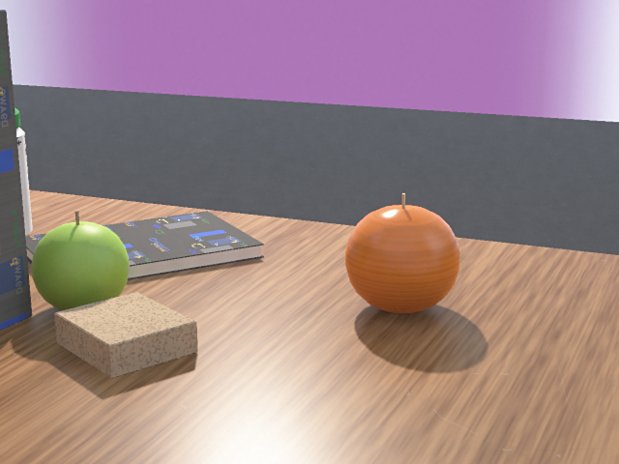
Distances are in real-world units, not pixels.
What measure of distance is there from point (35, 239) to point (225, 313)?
0.22 m

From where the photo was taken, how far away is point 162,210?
99.4 centimetres

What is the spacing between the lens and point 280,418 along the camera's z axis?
575mm

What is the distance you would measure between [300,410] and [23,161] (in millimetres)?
414

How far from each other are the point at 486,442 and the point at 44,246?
332 mm

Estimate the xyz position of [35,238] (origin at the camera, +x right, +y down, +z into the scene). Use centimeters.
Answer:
(-22.9, 0.5, 86.6)

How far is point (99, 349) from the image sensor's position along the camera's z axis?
0.63 m

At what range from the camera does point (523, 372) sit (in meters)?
0.63

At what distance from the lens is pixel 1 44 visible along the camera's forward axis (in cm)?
66.5

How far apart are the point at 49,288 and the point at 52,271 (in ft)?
0.04

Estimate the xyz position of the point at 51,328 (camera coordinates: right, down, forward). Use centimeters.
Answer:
(-17.5, 6.5, 70.3)

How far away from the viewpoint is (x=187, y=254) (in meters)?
0.82

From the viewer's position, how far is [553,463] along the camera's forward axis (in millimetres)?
526

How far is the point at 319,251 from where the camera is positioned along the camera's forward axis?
86.6cm

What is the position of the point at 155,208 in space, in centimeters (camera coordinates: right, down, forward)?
(-14.8, -2.3, 100.1)

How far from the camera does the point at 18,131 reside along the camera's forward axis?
87.7 cm

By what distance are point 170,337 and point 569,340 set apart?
25.6cm
